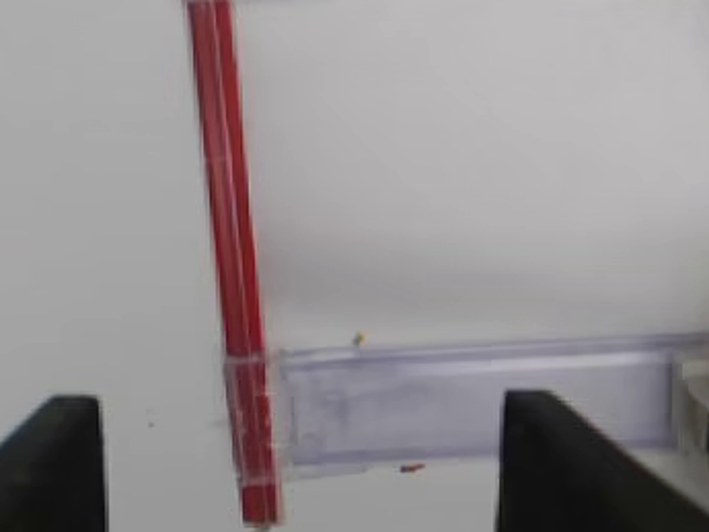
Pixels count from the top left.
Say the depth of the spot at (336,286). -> about 26.8 centimeters
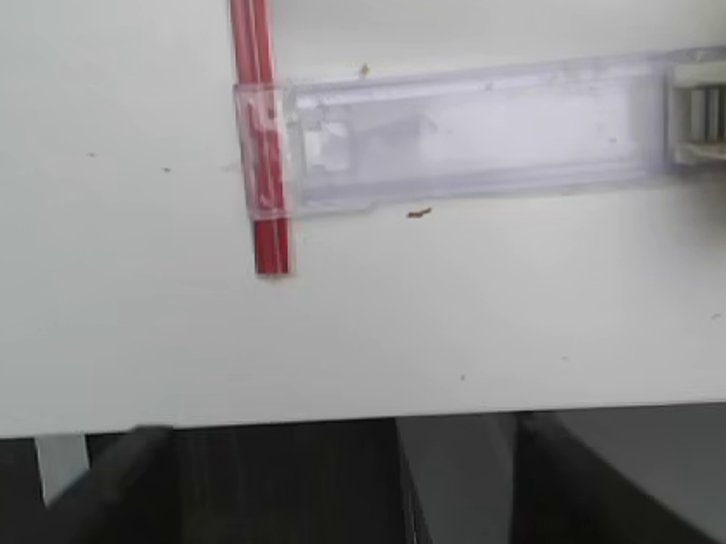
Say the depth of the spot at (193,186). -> about 25.0 centimeters
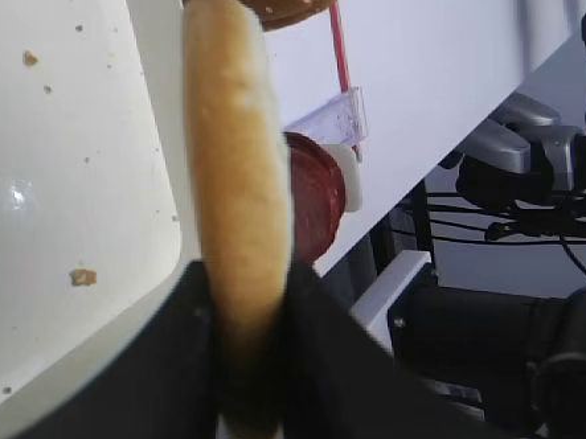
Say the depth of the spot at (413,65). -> about 55.5 centimeters
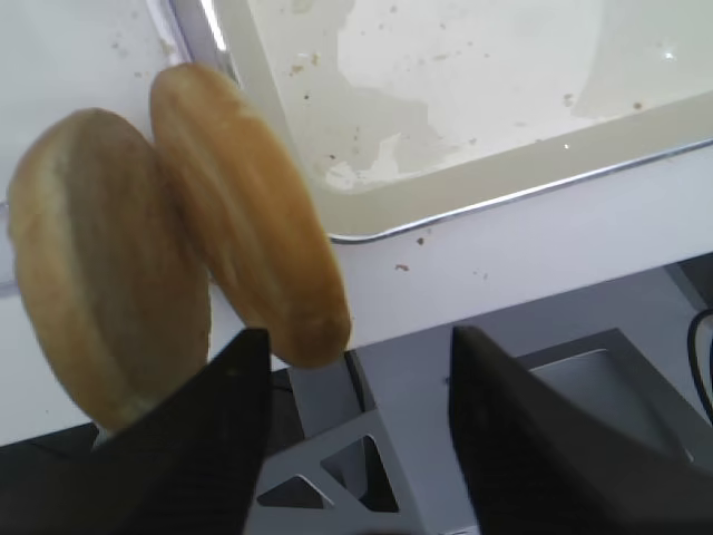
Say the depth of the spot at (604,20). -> about 19.7 centimeters
